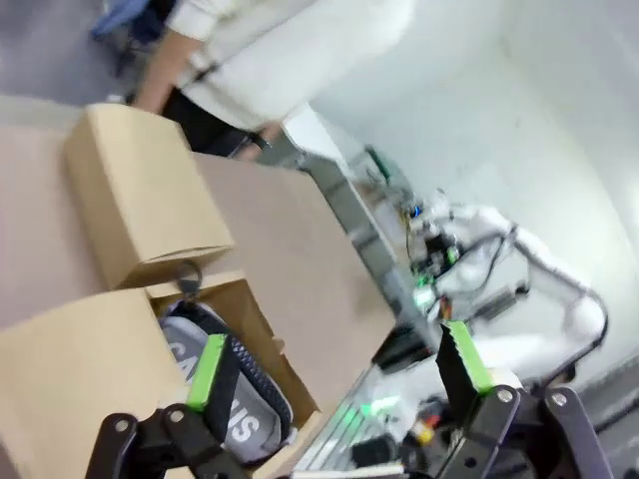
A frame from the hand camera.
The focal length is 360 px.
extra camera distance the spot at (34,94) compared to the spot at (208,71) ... 1.5 ft
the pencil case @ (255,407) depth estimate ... 1.2 ft
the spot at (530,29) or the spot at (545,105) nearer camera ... the spot at (530,29)
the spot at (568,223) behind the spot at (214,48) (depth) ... 7.3 ft
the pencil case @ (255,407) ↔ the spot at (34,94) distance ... 5.6 ft
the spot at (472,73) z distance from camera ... 10.9 ft
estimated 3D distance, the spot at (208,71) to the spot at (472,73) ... 11.6 ft
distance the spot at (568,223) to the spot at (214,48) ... 11.3 ft
